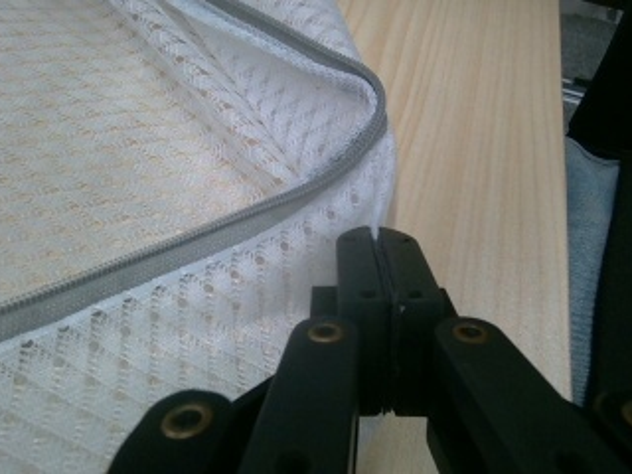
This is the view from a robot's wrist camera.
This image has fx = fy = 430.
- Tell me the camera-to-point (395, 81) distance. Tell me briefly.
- The z-distance from the camera to point (395, 81) is 14.8 cm.
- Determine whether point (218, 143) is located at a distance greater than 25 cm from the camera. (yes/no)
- No
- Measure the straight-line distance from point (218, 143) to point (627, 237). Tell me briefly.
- Point (218, 143) and point (627, 237) are 16.4 cm apart.
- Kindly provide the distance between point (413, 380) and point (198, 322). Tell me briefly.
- The straight-line distance between point (413, 380) and point (198, 322) is 5.1 cm.
